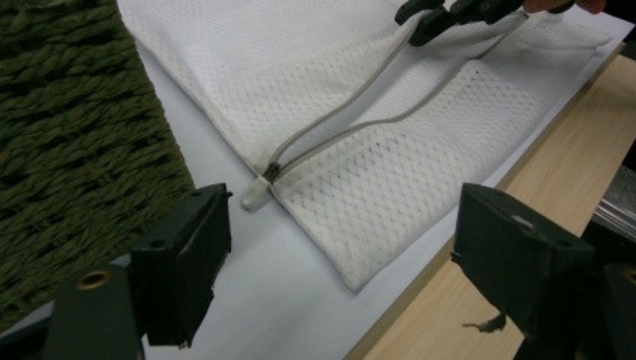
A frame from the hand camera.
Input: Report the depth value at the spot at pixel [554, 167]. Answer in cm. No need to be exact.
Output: 25 cm
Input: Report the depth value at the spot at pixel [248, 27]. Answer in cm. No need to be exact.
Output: 30 cm
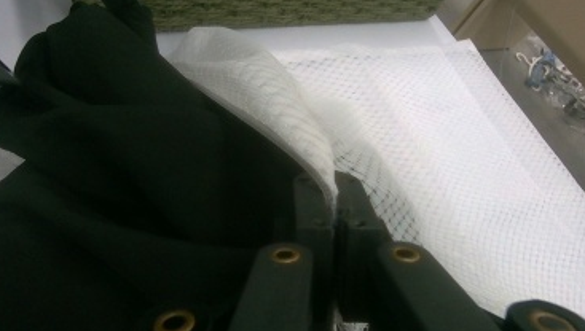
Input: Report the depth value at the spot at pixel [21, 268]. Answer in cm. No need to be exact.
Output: 13 cm
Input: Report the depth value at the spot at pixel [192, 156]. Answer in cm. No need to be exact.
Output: 13 cm
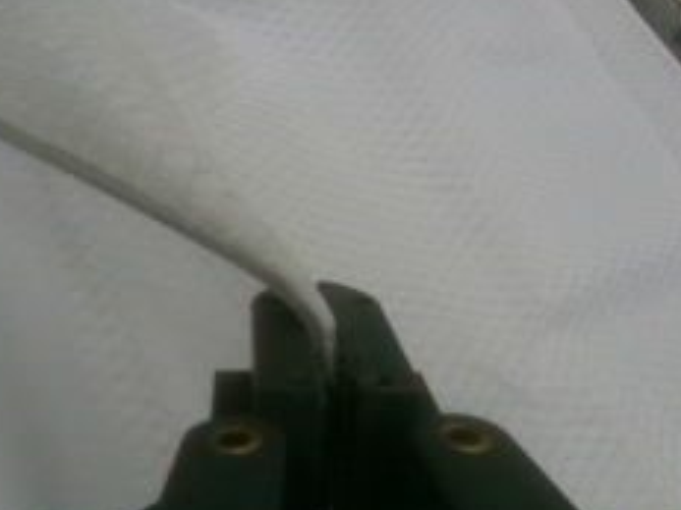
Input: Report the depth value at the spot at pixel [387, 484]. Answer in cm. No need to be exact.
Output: 8 cm
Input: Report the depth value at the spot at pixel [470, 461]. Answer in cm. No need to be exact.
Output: 7 cm
